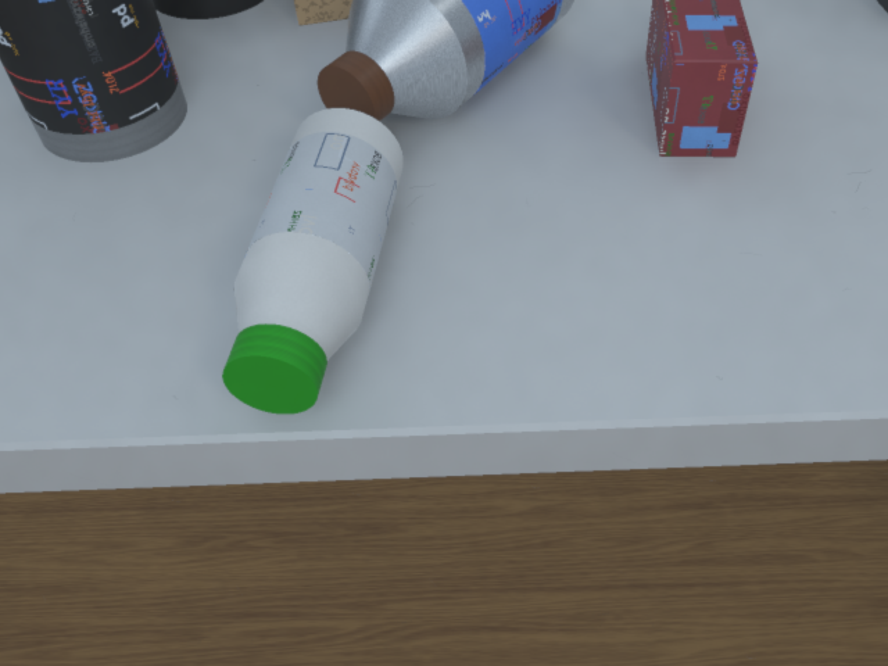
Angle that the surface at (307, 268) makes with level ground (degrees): 29
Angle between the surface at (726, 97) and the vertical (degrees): 0
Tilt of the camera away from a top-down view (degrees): 41
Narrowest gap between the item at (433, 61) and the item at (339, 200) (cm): 1.5
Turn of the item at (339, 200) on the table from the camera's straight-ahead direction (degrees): 12
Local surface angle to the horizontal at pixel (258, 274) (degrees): 33
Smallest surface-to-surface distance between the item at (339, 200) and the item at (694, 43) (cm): 11.1
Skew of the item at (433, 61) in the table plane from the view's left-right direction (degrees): 54
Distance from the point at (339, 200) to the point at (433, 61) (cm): 9.1
